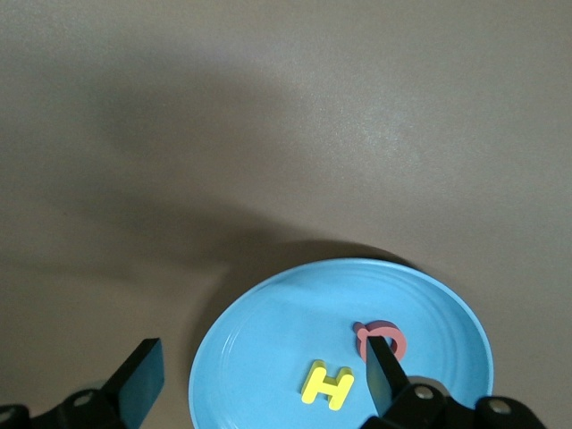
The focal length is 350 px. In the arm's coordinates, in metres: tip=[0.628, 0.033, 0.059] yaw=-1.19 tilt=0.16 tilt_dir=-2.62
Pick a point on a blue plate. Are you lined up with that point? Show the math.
Blue plate: pixel (292, 321)
Where the gripper would land: (267, 292)
Gap right in the picture ≈ 0.015 m
Gap up in the picture ≈ -0.027 m
Picture right, in the arm's axes = (cos(yaw), sin(yaw)) = (cos(-1.19), sin(-1.19)) = (0.372, -0.928)
Picture up, in the arm's axes = (-sin(yaw), cos(yaw)) = (0.928, 0.372)
Move = gap right · picture right + gap up · picture up = 0.015 · (0.372, -0.928) + (-0.027) · (0.928, 0.372) = (-0.019, -0.024) m
Target = tip + move = (0.628, 0.033) + (-0.019, -0.024) = (0.609, 0.009) m
Distance to move = √((-0.019)² + (-0.024)²) = 0.031 m
Lined up (within 0.02 m)? 0.031 ≥ 0.02, so no
